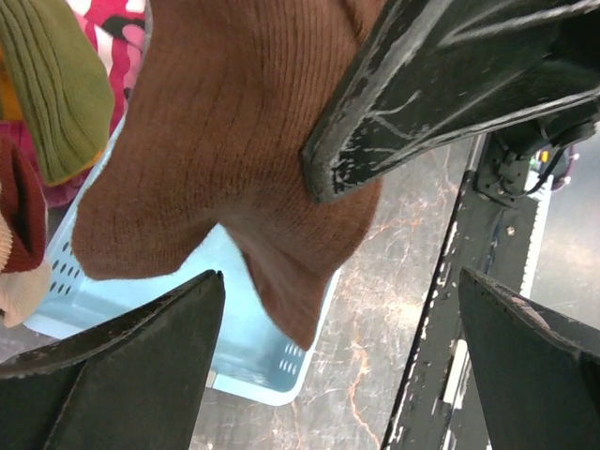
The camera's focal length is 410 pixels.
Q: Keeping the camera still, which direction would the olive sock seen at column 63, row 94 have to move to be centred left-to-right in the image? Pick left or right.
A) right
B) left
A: A
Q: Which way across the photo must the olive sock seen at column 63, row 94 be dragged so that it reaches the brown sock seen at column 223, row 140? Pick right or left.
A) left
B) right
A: B
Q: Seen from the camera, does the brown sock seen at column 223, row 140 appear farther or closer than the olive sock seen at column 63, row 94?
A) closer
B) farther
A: A
